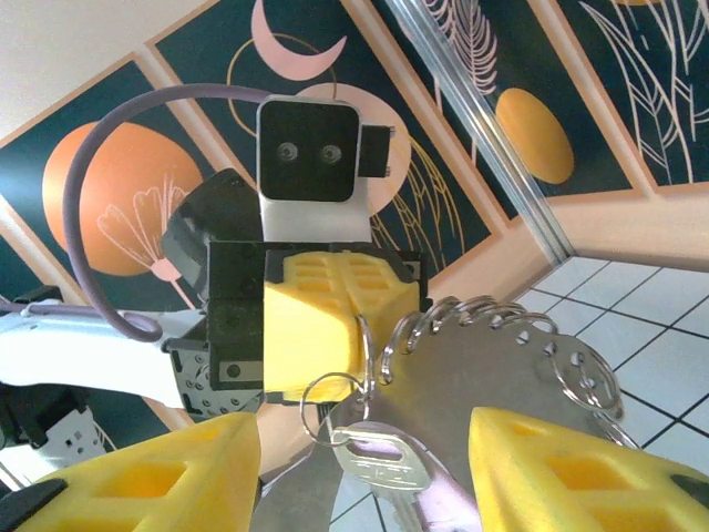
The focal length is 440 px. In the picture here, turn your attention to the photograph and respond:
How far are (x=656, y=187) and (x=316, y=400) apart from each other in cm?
60.0

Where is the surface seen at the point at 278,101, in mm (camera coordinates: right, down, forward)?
(-30, -67, 174)

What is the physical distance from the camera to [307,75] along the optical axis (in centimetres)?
76.3

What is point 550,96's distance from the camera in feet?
2.04

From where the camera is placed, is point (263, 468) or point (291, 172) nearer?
point (291, 172)

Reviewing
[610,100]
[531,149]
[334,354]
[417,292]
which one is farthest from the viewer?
[531,149]

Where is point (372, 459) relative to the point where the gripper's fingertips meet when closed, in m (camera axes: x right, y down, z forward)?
(0.003, 0.015, 0.022)

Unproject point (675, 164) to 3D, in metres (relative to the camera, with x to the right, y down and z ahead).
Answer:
(0.378, -0.125, 0.510)

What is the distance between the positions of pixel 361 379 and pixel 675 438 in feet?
1.31

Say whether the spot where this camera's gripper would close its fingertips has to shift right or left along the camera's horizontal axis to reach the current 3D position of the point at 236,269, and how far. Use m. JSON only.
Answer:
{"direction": "left", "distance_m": 0.052}

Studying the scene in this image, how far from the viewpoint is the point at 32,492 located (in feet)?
0.20

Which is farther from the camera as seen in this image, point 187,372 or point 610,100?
point 610,100

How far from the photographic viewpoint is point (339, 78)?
2.529 feet

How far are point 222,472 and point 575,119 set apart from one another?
0.68m

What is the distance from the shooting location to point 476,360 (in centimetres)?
12.4

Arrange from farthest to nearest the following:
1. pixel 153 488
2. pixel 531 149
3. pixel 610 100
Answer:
pixel 531 149 → pixel 610 100 → pixel 153 488

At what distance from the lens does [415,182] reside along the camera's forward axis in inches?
31.87

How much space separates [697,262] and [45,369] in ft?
2.40

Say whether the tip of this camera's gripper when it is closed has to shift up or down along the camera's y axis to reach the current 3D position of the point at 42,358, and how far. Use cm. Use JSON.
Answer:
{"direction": "down", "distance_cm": 3.3}

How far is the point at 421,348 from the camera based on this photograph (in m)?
0.12

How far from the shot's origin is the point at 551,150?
27.60 inches

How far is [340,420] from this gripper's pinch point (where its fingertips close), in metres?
0.03

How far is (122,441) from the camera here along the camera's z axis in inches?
30.86

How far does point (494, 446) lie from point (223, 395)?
240 millimetres

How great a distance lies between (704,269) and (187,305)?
0.79 m

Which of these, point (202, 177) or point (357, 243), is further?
point (202, 177)

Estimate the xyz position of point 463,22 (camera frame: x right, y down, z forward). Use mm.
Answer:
(172, -390, 684)
